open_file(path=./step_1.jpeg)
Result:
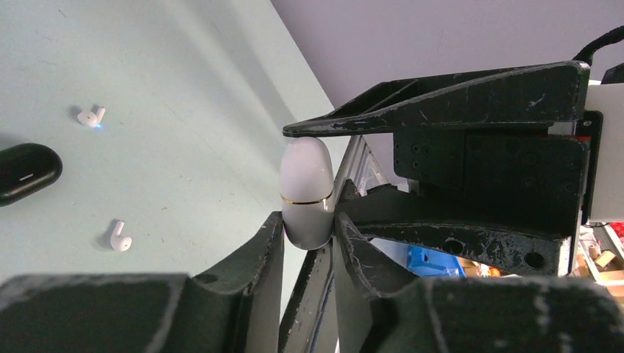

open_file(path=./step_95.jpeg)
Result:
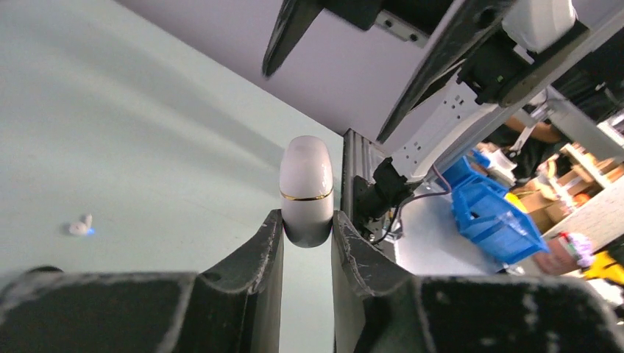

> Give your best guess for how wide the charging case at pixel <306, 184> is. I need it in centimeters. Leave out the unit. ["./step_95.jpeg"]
2.1
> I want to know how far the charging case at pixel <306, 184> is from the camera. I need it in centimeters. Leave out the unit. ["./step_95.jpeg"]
12.5
